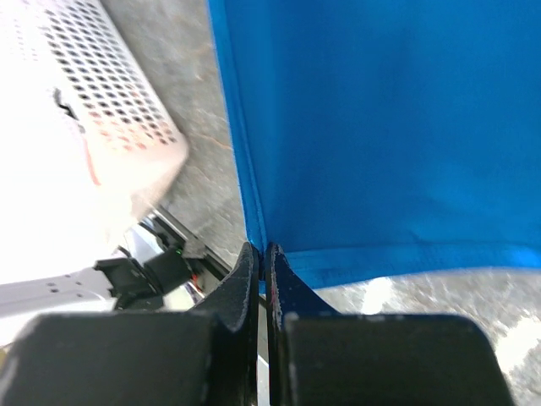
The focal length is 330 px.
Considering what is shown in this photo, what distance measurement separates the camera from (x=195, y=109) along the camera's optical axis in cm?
35.2

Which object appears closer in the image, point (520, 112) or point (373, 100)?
point (520, 112)

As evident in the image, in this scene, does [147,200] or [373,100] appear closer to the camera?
[373,100]

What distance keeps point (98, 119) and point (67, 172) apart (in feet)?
0.851

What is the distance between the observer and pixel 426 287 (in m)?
0.232

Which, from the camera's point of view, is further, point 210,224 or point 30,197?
point 30,197

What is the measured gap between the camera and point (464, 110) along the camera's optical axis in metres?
0.150

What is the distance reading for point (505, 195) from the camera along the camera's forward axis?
0.150 metres

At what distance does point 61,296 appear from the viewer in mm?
379

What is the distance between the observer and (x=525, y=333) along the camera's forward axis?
0.194 metres

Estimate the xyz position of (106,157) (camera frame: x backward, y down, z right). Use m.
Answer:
(-0.304, -0.043, -0.150)

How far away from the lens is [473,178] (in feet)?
0.509

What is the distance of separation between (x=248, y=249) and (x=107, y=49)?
348mm

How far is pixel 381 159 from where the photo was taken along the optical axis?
17.1cm

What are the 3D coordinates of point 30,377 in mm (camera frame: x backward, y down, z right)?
(-31, 16, -22)

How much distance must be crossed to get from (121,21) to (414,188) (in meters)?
0.397

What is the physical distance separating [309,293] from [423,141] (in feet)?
0.368
